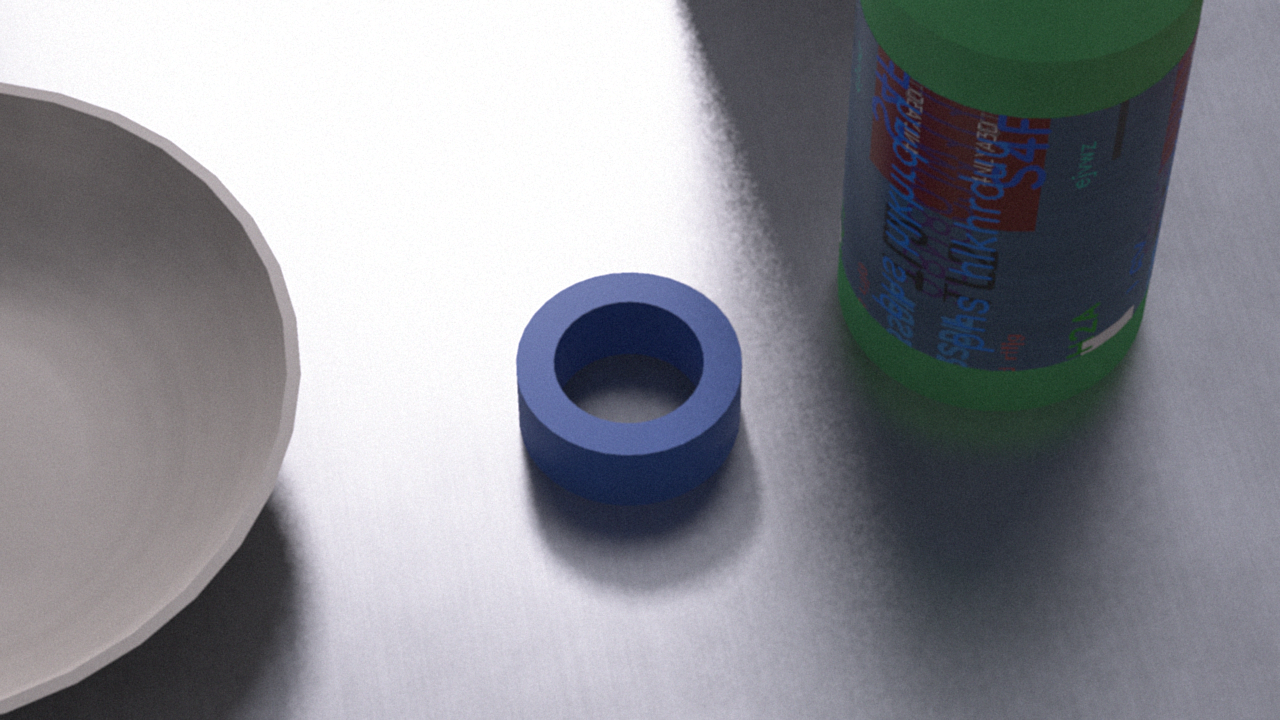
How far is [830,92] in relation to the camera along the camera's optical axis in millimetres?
799

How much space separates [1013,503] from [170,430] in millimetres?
180

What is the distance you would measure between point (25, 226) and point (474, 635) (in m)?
0.142

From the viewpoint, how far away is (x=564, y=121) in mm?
794

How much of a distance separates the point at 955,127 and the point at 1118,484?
4.02 inches

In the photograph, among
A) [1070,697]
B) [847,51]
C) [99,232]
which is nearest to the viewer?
[1070,697]

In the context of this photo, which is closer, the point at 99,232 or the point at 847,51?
the point at 99,232

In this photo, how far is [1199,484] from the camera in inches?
28.88

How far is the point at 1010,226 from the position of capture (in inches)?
27.27

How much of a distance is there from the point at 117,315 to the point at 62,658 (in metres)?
0.093

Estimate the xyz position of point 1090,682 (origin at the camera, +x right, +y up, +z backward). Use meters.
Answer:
(0.092, -0.066, -0.705)

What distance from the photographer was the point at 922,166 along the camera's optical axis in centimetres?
68.9

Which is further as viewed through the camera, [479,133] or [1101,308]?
[479,133]

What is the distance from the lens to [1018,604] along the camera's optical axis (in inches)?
28.18

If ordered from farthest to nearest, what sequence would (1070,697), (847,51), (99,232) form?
(847,51), (99,232), (1070,697)

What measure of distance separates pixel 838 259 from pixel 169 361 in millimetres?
150

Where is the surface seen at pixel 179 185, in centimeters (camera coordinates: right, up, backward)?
(-10.0, 3.8, -74.5)

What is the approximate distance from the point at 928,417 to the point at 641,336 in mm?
65

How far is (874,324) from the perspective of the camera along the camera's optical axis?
2.436 ft

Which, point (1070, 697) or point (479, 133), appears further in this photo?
point (479, 133)

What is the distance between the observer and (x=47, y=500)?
72.7 cm

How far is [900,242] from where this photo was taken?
0.713 m

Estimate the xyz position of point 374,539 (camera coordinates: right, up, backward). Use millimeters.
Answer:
(-56, -38, -726)
